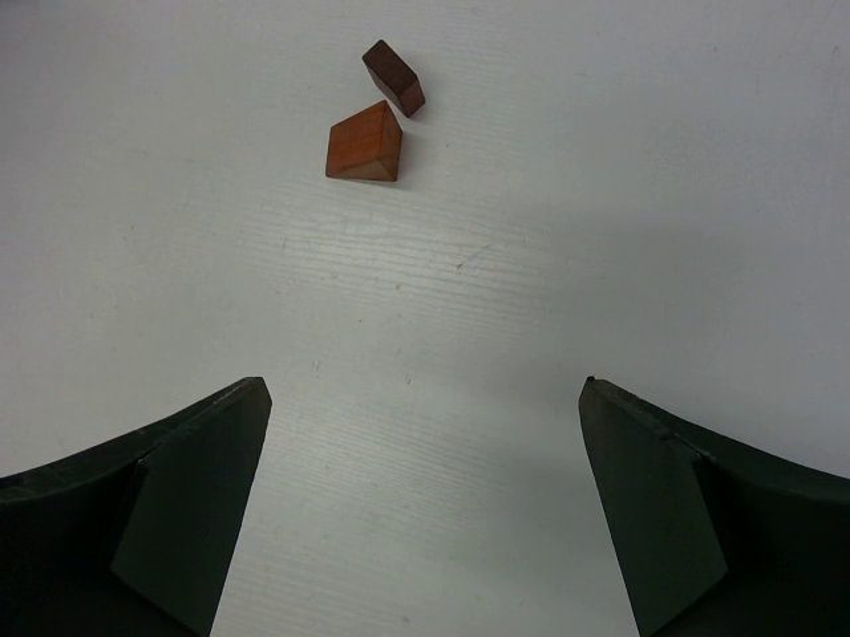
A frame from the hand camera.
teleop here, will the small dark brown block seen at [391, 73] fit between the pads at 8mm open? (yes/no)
No.
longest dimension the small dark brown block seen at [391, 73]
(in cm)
3.8cm end to end.
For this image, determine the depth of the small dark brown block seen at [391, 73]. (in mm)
I'd estimate 261mm.
